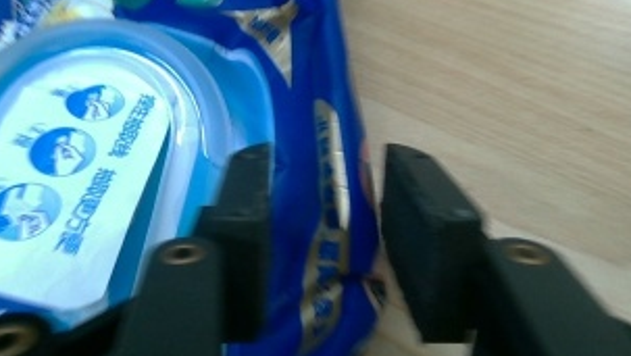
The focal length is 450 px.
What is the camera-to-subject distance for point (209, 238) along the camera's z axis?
0.236 feet

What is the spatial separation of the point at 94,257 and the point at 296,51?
0.225 feet

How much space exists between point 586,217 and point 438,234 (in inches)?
2.70

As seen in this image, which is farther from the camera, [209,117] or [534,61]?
[534,61]

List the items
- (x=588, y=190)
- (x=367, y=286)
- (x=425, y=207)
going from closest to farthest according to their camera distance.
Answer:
1. (x=425, y=207)
2. (x=367, y=286)
3. (x=588, y=190)

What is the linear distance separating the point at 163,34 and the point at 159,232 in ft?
0.199

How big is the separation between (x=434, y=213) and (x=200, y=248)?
37 mm

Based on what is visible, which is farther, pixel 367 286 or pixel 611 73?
pixel 611 73

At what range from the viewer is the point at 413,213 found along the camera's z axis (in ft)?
0.262

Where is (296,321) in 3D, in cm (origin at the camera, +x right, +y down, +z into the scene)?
(-0.4, 2.9, 9.3)

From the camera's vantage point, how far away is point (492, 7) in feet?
0.478

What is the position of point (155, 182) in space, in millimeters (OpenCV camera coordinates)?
(-39, 1, 107)

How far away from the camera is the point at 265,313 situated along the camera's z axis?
7.8cm

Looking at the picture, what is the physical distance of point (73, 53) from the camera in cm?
12.4

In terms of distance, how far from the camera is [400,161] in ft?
0.299

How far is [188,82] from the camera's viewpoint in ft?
0.394

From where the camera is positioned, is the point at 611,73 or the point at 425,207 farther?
the point at 611,73

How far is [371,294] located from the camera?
96 mm

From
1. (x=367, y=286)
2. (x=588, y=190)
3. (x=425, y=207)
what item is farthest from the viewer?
(x=588, y=190)

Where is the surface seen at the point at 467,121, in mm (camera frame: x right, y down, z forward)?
(44, -16, 133)

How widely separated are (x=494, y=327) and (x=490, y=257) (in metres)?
0.010

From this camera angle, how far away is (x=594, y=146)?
4.95 inches

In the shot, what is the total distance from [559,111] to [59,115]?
5.39 inches
